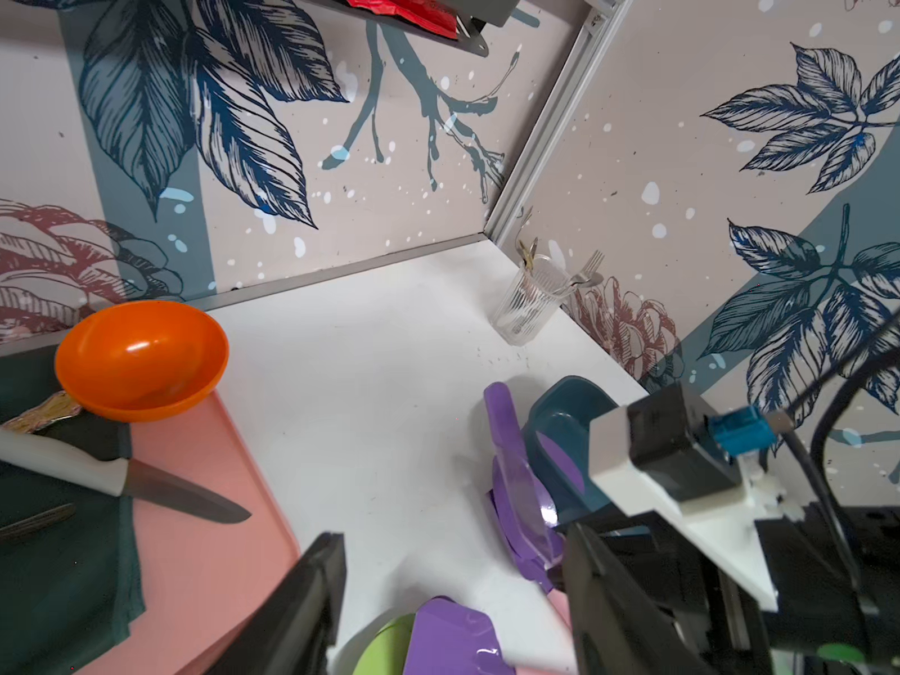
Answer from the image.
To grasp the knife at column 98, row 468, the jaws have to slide left.
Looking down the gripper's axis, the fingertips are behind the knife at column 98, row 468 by 14.9 centimetres.
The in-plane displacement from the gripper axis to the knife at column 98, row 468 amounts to 27.0 centimetres to the left and 12.9 centimetres down.
